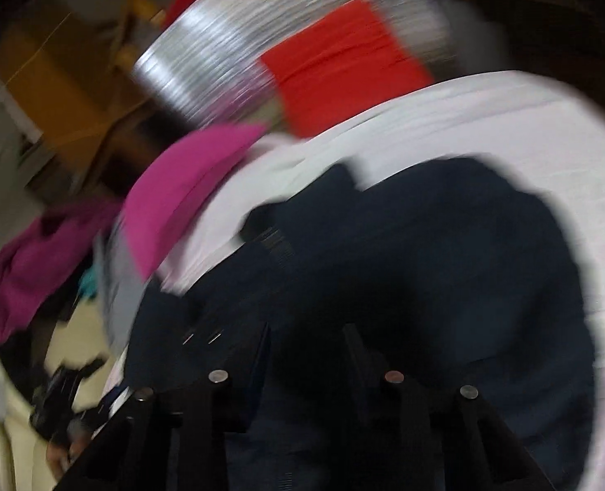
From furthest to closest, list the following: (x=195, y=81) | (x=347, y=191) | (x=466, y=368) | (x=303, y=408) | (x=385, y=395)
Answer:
(x=195, y=81) > (x=347, y=191) > (x=303, y=408) > (x=466, y=368) > (x=385, y=395)

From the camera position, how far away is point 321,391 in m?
0.16

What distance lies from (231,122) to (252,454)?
0.95 metres

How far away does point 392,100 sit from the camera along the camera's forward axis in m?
0.44

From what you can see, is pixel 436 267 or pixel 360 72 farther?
pixel 360 72

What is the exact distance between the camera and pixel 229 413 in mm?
62

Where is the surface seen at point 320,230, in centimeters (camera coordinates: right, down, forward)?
(1.8, -1.5, 25.0)

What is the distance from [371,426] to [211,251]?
478 mm

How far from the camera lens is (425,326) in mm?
146

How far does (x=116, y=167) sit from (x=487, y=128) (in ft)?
3.47

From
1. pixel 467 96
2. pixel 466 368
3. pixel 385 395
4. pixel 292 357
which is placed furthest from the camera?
pixel 467 96

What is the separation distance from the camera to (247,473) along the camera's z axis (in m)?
0.14

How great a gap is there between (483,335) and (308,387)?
12.8cm

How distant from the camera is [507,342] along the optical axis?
106 mm

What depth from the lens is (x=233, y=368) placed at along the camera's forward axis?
81 millimetres

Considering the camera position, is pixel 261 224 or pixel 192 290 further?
pixel 192 290

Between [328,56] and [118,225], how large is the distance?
0.76 meters

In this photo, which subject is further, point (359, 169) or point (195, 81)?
point (195, 81)

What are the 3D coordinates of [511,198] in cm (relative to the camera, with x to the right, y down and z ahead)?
(15.3, -3.8, 13.8)

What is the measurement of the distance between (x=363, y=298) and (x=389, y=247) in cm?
4.6

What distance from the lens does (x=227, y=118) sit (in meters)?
0.82

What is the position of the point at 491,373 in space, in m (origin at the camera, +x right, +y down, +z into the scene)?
(0.109, 0.071, 0.101)

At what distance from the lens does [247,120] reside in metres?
0.83
